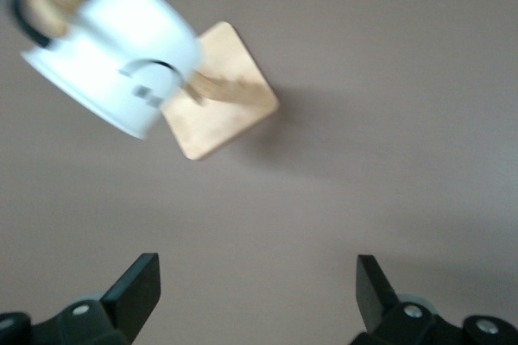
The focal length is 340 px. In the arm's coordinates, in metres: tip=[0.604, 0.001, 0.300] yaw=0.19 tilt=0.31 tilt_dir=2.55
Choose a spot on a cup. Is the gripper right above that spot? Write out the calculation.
Cup: at (112, 56)
Spot straight below the gripper: (322, 218)
Error right in the image ~ -0.106 m
Error up in the image ~ 0.130 m
Image right, in the arm's axes = (cos(yaw), sin(yaw)) = (cos(0.19), sin(0.19)) = (0.982, 0.189)
Image up, in the arm's axes = (-sin(yaw), cos(yaw)) = (-0.189, 0.982)
Move = error right * image right + error up * image up = -0.106 * (0.982, 0.189) + 0.130 * (-0.189, 0.982) = (-0.129, 0.108) m
Goal = tip + move = (0.604, 0.001) + (-0.129, 0.108) = (0.475, 0.109) m
Length of the move = sqrt((-0.129)**2 + 0.108**2) = 0.168 m
Lined up (within 0.02 m)? 0.168 >= 0.02, so no
